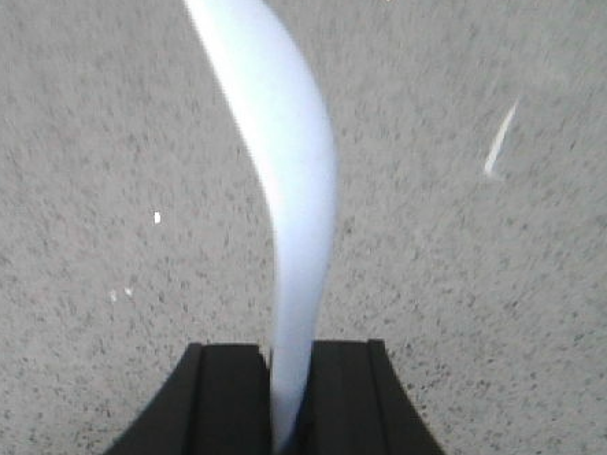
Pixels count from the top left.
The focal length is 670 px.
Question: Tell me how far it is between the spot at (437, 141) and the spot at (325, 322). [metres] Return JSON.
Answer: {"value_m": 0.135}

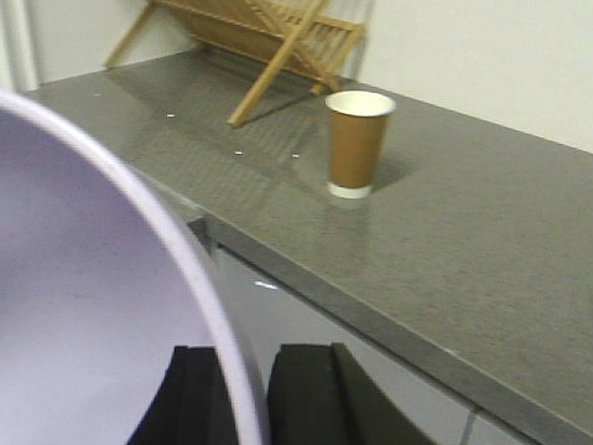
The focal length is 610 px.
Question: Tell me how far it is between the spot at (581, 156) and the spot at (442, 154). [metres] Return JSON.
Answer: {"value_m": 0.227}

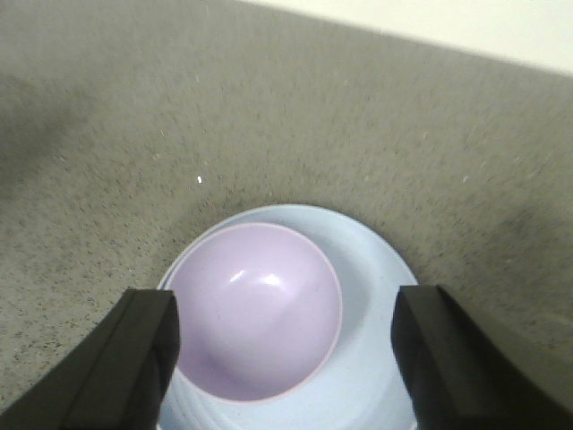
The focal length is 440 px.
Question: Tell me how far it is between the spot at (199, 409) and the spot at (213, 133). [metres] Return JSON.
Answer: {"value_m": 0.276}

